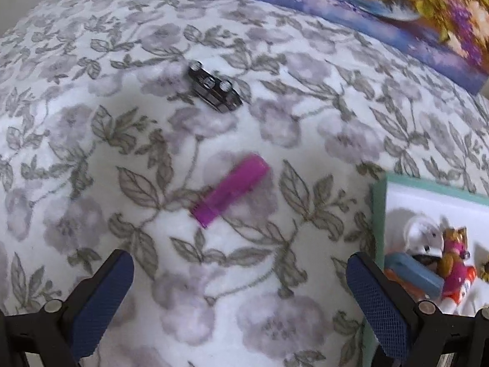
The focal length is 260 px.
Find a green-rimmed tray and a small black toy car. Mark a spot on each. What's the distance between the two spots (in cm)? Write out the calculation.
Green-rimmed tray: at (377, 212), depth ≈ 20.7 cm
Small black toy car: at (215, 86), depth ≈ 24.0 cm
Difference in the image plane ≈ 19.3 cm
Depth difference = 24.0 − 20.7 = 3.3 cm
Straight-line distance = √(difference in the image plane² + depth difference²) = √(19.3² + 3.3²) = 19.6 cm
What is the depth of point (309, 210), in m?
0.222
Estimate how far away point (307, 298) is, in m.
0.189
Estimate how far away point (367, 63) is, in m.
0.315
